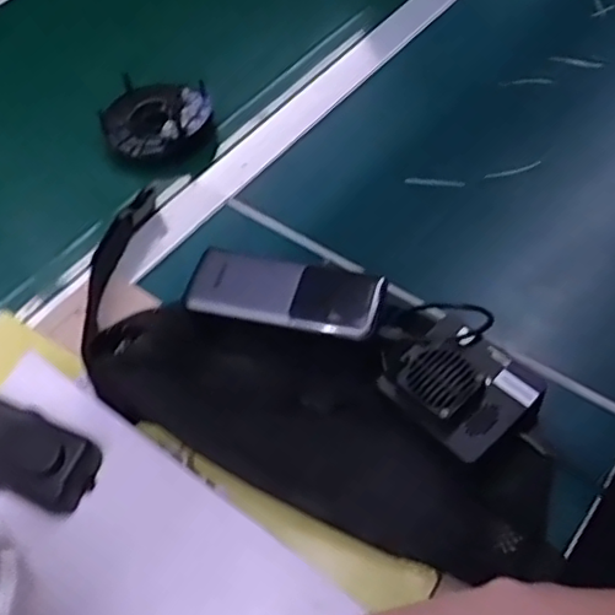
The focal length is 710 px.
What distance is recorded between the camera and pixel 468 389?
16.32 inches

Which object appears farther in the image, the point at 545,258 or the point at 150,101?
the point at 545,258

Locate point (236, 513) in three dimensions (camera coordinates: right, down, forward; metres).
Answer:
(-0.042, 0.122, 0.419)

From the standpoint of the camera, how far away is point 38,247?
0.968 meters

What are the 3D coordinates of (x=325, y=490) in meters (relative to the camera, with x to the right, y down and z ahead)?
(0.010, 0.104, 0.405)

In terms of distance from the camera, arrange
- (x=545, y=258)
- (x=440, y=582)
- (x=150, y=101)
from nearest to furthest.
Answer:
(x=440, y=582), (x=150, y=101), (x=545, y=258)

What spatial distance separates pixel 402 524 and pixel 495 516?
5.6 centimetres

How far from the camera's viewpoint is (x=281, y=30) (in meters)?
1.214

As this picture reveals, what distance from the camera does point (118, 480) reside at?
0.437m

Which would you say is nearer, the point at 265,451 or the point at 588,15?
the point at 265,451

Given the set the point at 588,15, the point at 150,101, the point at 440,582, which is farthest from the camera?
the point at 588,15

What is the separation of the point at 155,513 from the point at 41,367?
5.08 inches

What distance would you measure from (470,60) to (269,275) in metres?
0.508

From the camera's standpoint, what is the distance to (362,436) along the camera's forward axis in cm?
41.9

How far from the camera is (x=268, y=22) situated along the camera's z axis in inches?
47.33

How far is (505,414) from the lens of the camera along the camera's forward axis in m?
0.418

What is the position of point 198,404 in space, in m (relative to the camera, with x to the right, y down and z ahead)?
(-0.069, 0.061, 0.448)

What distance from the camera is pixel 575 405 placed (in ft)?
1.505

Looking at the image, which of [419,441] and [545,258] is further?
[545,258]

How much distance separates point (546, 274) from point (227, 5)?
683mm

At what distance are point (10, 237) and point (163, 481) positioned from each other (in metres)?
0.623

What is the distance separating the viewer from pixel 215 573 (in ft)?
1.338

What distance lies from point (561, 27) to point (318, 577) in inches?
23.90
